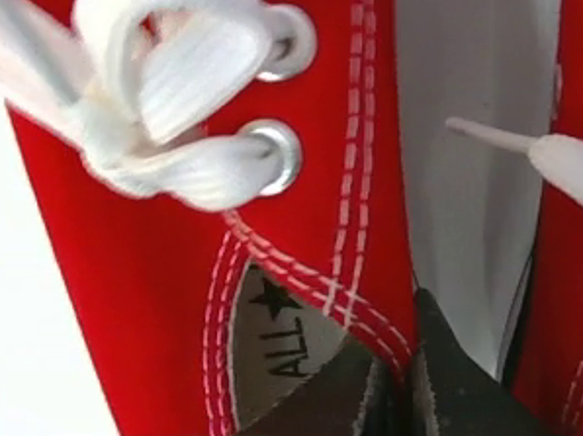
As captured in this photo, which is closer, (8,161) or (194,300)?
(194,300)

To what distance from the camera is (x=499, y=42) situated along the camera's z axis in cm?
15.0

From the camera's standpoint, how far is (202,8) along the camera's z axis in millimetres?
96

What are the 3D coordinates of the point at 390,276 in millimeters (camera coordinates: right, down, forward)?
(14, 8, 110)

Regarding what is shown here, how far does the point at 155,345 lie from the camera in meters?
0.135

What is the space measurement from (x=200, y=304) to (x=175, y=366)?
0.012 metres

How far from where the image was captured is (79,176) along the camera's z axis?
0.137 metres

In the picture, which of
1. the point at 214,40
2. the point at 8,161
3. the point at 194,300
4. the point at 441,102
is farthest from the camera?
the point at 8,161

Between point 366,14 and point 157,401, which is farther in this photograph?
point 157,401

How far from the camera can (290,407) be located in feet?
0.301

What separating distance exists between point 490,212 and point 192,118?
0.082 meters

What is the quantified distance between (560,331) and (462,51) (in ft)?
0.228

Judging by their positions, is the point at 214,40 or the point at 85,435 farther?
the point at 85,435

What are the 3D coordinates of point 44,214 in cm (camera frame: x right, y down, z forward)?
(-4.3, -0.1, 14.3)

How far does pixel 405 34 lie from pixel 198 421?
8.5 cm

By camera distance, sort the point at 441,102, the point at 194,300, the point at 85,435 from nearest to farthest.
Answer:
1. the point at 194,300
2. the point at 441,102
3. the point at 85,435

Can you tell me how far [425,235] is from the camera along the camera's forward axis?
0.167 m

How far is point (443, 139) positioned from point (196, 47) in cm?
7.5

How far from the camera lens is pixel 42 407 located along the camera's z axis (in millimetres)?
214

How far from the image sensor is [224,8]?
0.096 metres

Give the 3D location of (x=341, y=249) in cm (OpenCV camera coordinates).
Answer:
(0.7, 0.4, 10.7)

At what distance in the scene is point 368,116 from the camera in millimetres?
106

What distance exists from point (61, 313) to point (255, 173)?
0.116m
